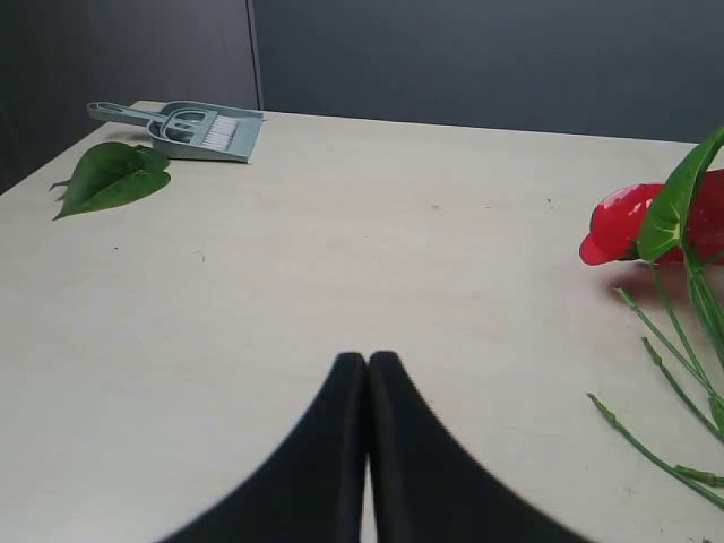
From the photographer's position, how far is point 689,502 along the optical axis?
10.82 inches

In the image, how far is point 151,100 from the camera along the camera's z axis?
3.394 feet

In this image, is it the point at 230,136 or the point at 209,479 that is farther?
the point at 230,136

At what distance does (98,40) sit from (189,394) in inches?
34.39

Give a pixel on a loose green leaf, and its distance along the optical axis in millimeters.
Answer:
(108, 177), 505 millimeters

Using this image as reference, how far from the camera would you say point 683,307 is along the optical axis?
1.298 feet

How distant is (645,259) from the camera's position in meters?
0.34

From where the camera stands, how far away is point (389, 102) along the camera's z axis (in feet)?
3.01

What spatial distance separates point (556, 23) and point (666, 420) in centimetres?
63.7

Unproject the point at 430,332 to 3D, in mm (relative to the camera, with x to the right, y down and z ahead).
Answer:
(47, 57, 370)

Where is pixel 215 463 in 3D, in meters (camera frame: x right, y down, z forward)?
(-0.074, 0.111, 0.286)

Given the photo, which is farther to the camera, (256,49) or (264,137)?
(256,49)

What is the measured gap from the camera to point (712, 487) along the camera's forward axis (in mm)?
281

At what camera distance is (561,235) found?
0.47 m

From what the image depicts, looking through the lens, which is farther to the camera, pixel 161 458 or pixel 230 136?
pixel 230 136

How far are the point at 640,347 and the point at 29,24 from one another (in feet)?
3.54

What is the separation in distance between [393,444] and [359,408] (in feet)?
0.04

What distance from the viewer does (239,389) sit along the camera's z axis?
0.33 meters
